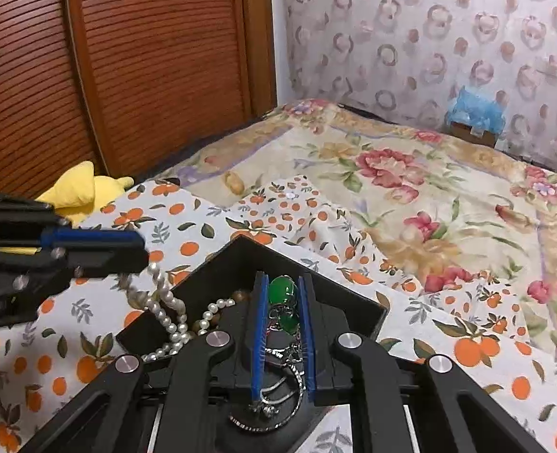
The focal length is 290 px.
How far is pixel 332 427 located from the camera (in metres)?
0.16

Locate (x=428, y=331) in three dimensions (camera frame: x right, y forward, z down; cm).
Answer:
(12.0, 20.6, 8.7)

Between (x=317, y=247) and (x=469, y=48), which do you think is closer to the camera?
(x=317, y=247)

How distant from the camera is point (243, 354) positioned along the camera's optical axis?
3.03 inches

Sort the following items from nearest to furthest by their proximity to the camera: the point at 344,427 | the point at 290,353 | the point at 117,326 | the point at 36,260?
the point at 36,260 < the point at 344,427 < the point at 290,353 < the point at 117,326

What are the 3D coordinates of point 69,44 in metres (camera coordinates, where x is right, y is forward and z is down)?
(-0.613, 0.566, -0.516)

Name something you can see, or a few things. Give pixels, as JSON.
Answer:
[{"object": "orange-print bedspread", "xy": [523, 370]}]

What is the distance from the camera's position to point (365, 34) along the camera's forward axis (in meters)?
1.56

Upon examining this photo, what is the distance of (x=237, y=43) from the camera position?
1062mm

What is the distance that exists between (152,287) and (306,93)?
7.022 feet

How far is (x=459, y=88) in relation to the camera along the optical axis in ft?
4.66

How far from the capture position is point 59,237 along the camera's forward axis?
0.397 ft

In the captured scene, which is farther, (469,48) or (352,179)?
(469,48)

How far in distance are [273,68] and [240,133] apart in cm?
127.7

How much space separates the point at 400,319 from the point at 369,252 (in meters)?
0.42

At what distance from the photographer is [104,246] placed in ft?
0.42

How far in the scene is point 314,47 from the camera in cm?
181.8

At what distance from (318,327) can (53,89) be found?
0.94 metres
